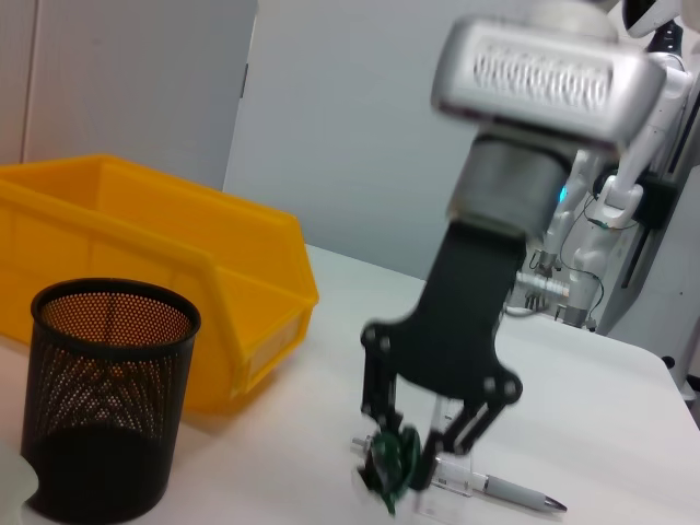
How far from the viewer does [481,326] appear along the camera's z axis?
1.106ft

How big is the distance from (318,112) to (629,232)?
1.369 m

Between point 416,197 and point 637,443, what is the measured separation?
17.91 inches

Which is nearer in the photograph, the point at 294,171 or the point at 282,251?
the point at 282,251

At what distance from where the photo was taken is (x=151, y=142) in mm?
696

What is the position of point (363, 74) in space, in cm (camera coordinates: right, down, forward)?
(2.7, -24.8, 87.1)

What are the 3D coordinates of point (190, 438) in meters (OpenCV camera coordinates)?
(-0.098, 0.112, 0.432)

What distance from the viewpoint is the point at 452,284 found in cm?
34.2

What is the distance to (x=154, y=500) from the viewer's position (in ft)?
1.204

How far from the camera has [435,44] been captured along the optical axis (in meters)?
0.860

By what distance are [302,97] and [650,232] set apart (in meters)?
1.402

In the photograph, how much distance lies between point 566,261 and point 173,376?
85.77 inches

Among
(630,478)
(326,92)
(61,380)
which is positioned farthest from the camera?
(326,92)

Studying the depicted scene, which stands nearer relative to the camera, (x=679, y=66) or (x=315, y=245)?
(x=315, y=245)

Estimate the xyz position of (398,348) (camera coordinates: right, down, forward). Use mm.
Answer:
(29, 43, 343)

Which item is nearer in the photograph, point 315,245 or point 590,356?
point 590,356

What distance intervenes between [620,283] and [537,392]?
59.20 inches

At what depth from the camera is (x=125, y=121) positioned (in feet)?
2.094

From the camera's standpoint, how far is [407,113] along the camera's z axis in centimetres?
88.7

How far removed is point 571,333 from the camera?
2.615ft

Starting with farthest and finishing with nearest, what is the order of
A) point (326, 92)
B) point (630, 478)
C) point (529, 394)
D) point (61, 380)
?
point (326, 92) → point (529, 394) → point (630, 478) → point (61, 380)

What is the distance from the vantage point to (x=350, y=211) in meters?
0.932

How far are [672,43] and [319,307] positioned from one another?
1.667 m
